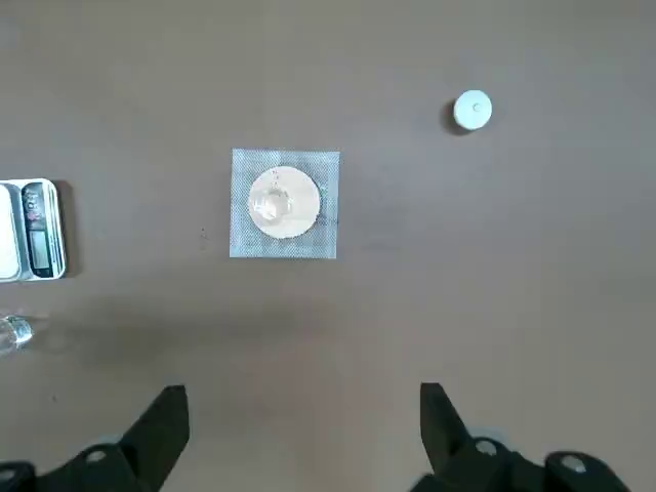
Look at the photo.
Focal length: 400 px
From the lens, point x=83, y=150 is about 58.7 centimeters away.
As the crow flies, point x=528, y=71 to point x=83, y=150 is 66.1 centimeters.
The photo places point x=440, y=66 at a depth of 56.6 centimeters.
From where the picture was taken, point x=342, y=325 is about 60.6 centimeters away.
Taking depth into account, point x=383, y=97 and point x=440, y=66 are 9.2 centimeters apart.
